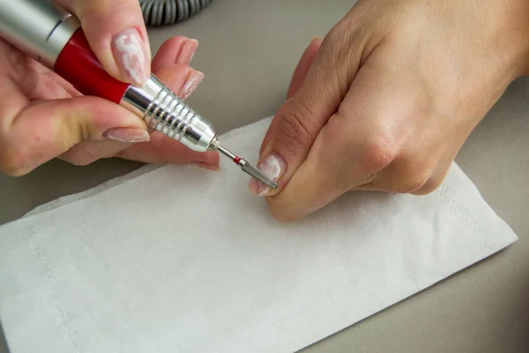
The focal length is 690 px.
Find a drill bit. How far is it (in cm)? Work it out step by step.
Position in the image: (248, 168)
Edges: (217, 146), (277, 187)
Size in pixels = sqrt((277 - 217)^2 + (187 - 146)^2) = 73 px
Physical size: about 2.9 cm
Distance = focal length * physical size / size in pixels = 690 * 2.9 / 73 = 27.4 cm
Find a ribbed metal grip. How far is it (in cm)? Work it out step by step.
Position in the image: (171, 116)
Edges: (130, 87), (215, 146)
Size in pixels = sqrt((215 - 130)^2 + (146 - 87)^2) = 103 px
Physical size: about 3.6 cm
Distance = focal length * physical size / size in pixels = 690 * 3.6 / 103 = 24.1 cm
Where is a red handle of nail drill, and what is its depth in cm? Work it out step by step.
Position in the image: (87, 71)
Edges: (64, 47), (119, 102)
Size in pixels = sqrt((119 - 64)^2 + (102 - 47)^2) = 78 px
Physical size: about 2.7 cm
Distance = focal length * physical size / size in pixels = 690 * 2.7 / 78 = 23.9 cm
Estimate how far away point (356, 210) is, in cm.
30.2
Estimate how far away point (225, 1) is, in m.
0.368
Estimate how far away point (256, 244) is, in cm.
29.2
